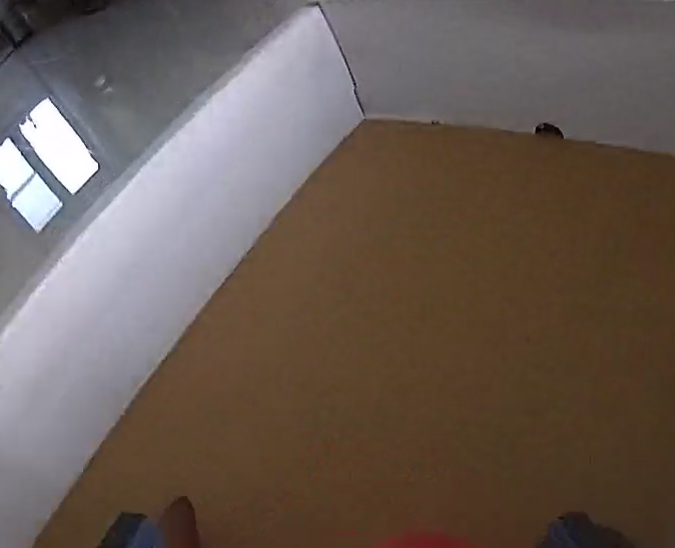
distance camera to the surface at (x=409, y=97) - 39 centimeters
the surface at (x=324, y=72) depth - 39 centimeters
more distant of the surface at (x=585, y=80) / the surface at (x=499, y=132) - the surface at (x=499, y=132)
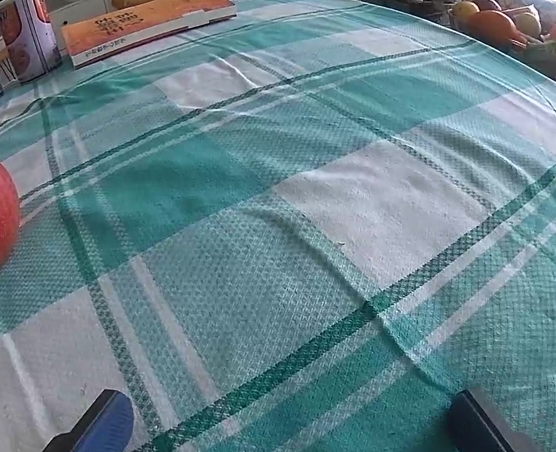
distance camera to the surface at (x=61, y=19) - 196 centimeters
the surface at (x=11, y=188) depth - 16 centimeters
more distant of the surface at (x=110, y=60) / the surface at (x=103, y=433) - the surface at (x=110, y=60)
